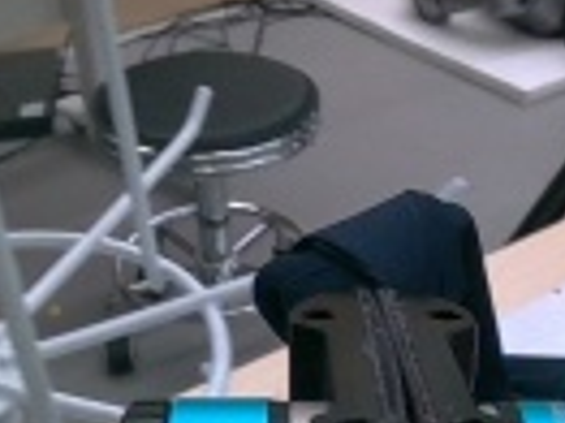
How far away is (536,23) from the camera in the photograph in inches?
96.75

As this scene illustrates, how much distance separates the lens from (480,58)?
2.42 meters

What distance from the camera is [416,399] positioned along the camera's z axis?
0.09 meters

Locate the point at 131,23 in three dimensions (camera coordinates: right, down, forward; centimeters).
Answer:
(-42.7, -52.1, 272.9)

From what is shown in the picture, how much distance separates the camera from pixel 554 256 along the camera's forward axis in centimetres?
58.0

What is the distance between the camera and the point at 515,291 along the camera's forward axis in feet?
1.81

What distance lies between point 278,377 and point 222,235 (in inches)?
39.02

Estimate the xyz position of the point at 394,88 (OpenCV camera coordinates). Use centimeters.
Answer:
(28.0, -30.0, 239.6)

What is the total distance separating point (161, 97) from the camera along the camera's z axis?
4.281ft

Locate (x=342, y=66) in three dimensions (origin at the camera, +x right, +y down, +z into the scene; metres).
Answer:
(0.159, -0.373, 2.533)

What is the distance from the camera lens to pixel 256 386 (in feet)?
1.60

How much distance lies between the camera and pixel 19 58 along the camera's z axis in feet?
8.31

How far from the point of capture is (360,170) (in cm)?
205.6
